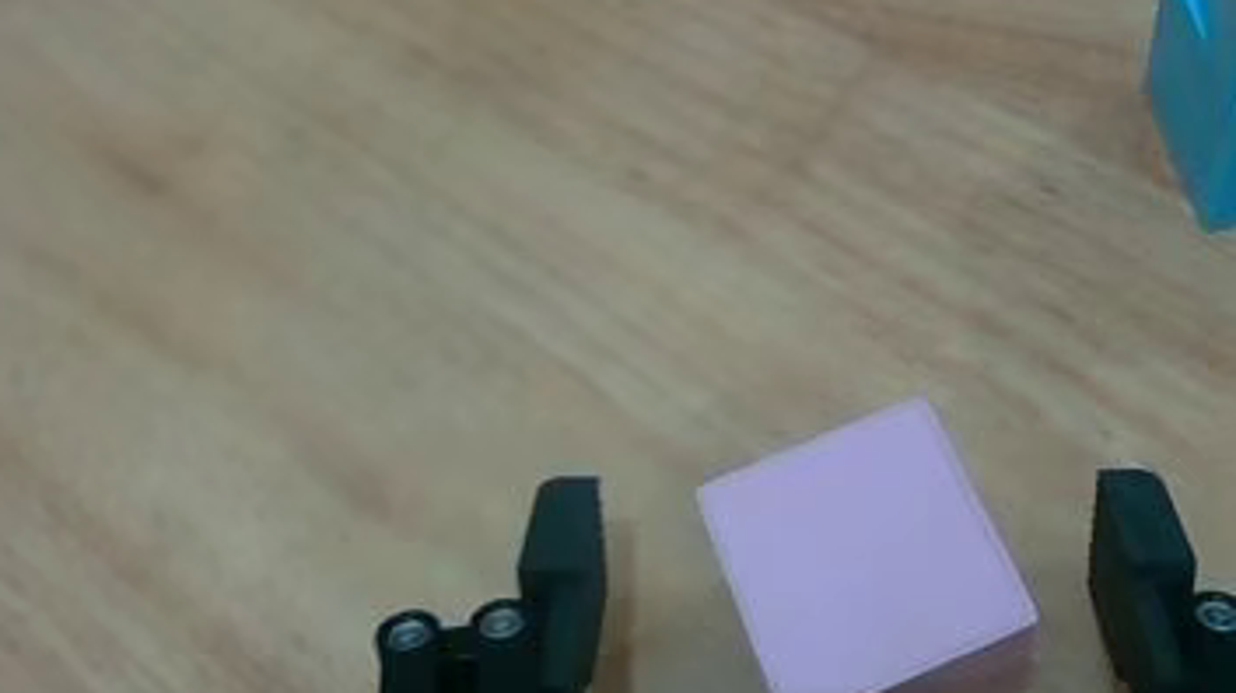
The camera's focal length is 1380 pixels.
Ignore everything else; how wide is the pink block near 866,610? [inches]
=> Approx. 1.2 in
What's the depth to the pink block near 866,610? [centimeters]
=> Approx. 15.2 cm
